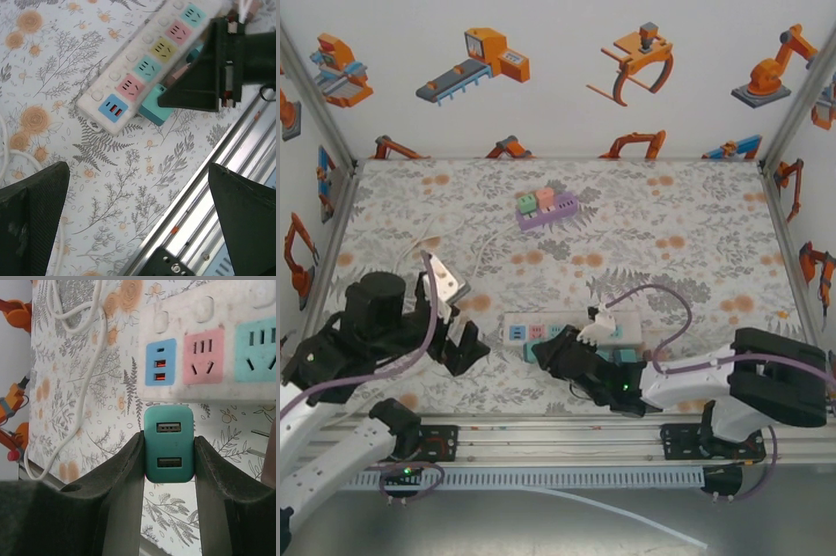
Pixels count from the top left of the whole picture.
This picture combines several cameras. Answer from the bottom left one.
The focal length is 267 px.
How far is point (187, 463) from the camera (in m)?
0.14
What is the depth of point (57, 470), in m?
0.44
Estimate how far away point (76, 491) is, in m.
0.07
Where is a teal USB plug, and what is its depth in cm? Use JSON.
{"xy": [169, 442], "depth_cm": 13.5}
